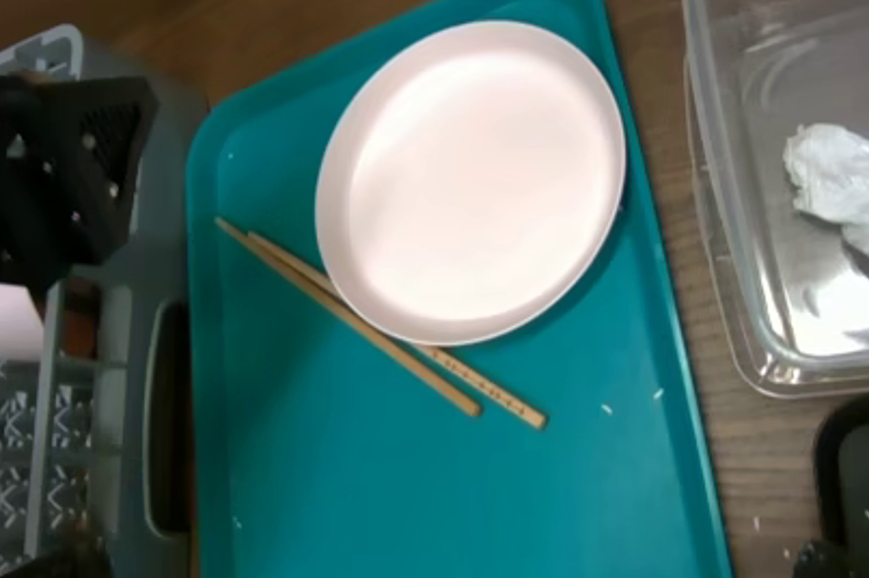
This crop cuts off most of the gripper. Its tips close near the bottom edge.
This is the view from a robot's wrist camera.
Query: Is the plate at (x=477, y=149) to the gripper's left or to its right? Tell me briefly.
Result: That's right.
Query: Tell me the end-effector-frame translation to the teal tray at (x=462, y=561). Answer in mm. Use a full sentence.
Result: The gripper should go 6 mm right, 197 mm down and 209 mm forward.
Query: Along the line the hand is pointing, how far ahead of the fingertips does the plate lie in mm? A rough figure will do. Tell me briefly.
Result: 336 mm in the pointing direction.
